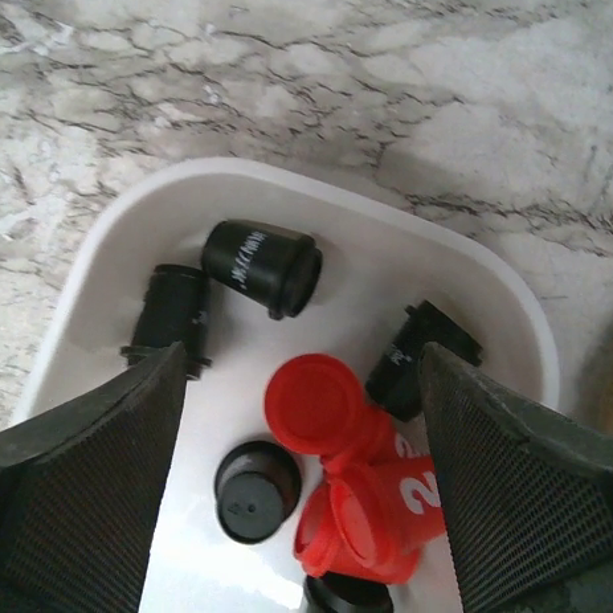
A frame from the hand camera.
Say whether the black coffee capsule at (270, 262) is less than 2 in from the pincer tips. no
